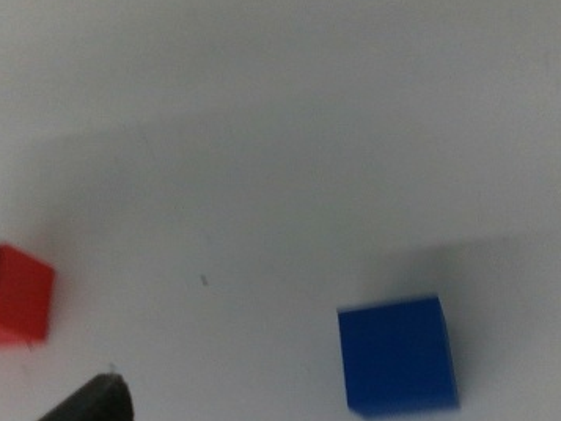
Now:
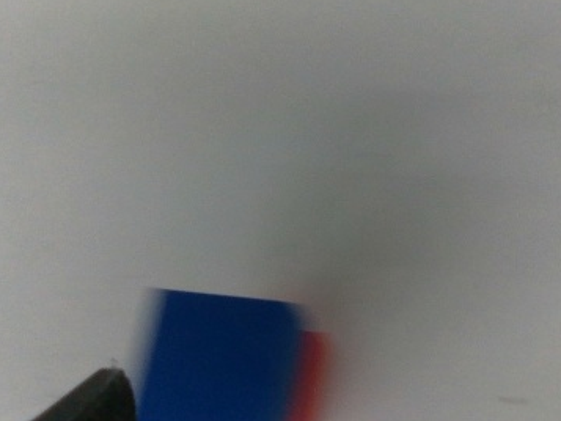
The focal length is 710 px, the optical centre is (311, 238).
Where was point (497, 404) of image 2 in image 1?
[215, 272]
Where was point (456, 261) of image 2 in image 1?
[182, 167]
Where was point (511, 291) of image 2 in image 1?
[225, 181]
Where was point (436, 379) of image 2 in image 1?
[166, 261]
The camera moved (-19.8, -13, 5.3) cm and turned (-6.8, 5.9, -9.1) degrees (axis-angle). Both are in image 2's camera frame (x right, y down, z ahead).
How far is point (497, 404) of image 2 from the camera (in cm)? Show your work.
Match in image 1: (215, 272)
Lens distortion: small
Corrected for the turn = (215, 272) rotated by (6.8, -5.9, 9.1) degrees = (142, 166)
Parallax in x = 142 − 497 = -355 px
Pixels from centre = 142 − 311 = -169 px
Depth = (focal length × move right − pixels from centre × move ahead) ÷ parallax = (710 × (-19.8) − (-169) × 5.3) ÷ (-355) = (-14058 − (-895.7)) ÷ (-355) = -13162.3 ÷ (-355) = 37.1 cm
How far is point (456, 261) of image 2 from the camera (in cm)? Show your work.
Match in image 1: (182, 167)
Lens distortion: small
Corrected for the turn = (182, 167) rotated by (6.8, -5.9, 9.1) degrees = (122, 51)
Parallax in x = 122 − 456 = -334 px
Pixels from centre = 122 − 311 = -189 px
Depth = (focal length × move right − pixels from centre × move ahead) ÷ parallax = (710 × (-19.8) − (-189) × 5.3) ÷ (-334) = (-14058 − (-1001.7)) ÷ (-334) = -13056.3 ÷ (-334) = 39.1 cm
